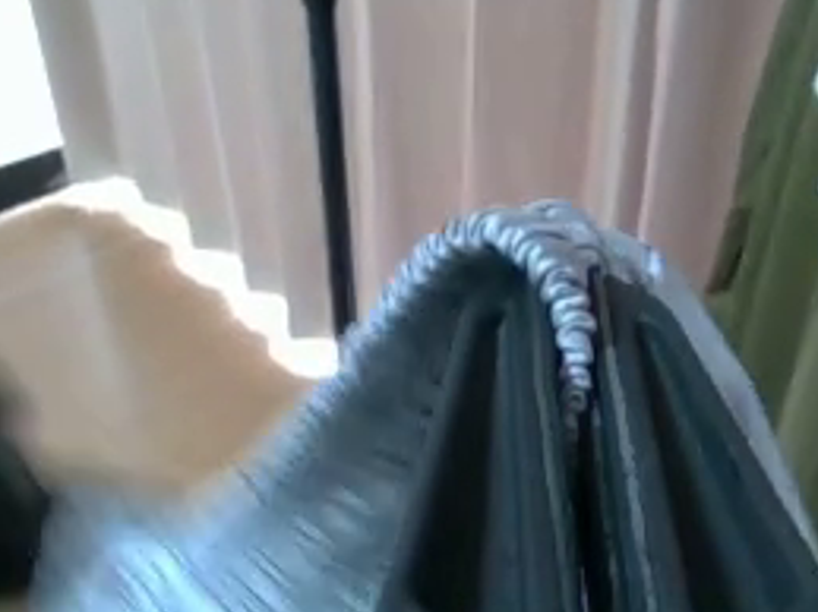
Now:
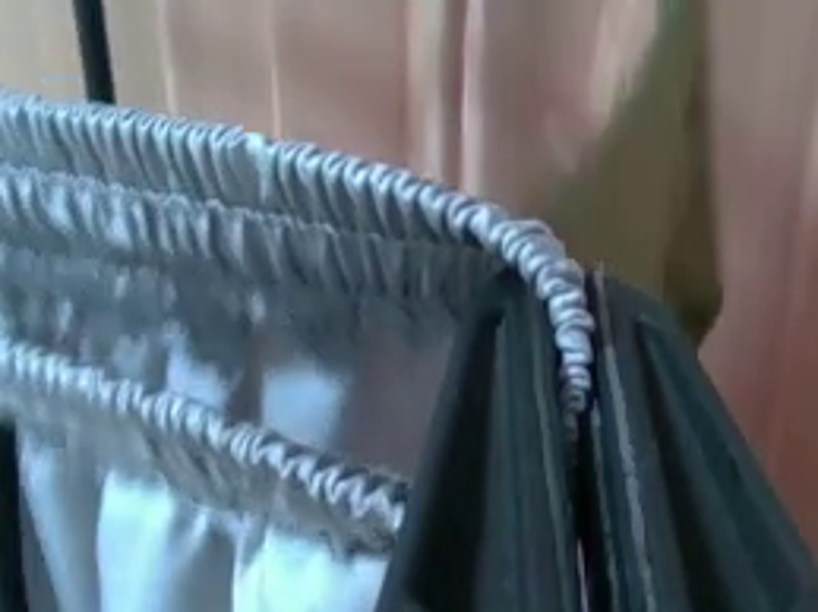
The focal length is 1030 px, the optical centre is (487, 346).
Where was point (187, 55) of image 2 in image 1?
out of view
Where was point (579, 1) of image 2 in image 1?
out of view
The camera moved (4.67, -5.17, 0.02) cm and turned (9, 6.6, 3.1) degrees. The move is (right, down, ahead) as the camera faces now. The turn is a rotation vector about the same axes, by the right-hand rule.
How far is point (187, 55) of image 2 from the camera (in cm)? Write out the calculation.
Same point in image 1: out of view, so can't triangulate
Depth ≈ 79.7 cm
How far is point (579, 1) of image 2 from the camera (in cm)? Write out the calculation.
Same point in image 1: out of view, so can't triangulate
Depth ≈ 62.5 cm
